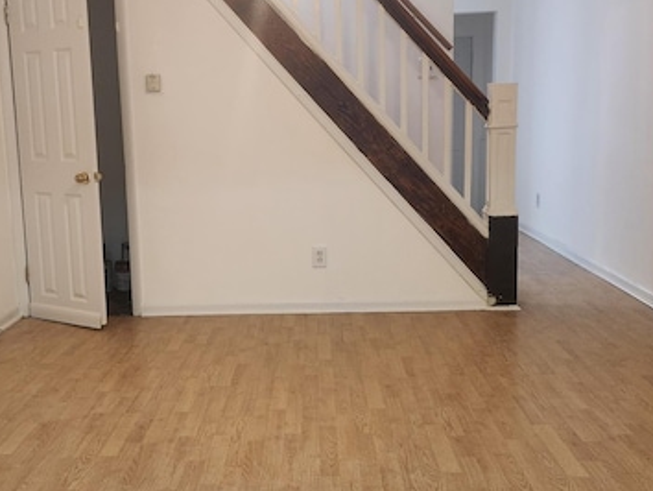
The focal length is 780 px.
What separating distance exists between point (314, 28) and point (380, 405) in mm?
2375

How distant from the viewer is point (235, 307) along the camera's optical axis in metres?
4.64

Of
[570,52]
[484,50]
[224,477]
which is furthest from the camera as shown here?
[484,50]

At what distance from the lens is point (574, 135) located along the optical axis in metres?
6.05

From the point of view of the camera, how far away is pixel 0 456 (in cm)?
267

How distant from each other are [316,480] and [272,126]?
245cm

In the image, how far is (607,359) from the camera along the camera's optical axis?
3.77 meters

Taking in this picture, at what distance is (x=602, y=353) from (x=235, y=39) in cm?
255

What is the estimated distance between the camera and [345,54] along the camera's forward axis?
5.12 meters

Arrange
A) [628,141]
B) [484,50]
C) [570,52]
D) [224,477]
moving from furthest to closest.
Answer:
[484,50], [570,52], [628,141], [224,477]

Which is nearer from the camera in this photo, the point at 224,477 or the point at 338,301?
the point at 224,477

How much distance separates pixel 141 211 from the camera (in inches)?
178

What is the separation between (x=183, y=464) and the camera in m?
2.63

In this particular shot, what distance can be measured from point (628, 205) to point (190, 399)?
3196mm

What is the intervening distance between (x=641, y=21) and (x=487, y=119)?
3.96 feet

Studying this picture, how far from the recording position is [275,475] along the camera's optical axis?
8.40 ft

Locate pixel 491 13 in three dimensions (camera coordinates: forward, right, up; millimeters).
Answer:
(7685, 1575, 2233)

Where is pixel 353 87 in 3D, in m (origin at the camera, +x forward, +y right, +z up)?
(4.43, 0.14, 0.89)

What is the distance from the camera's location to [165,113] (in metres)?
4.45

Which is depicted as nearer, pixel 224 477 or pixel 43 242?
pixel 224 477

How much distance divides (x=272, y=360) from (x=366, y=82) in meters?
2.26

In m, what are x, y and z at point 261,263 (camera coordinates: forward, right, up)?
(4.62, -0.39, -0.10)
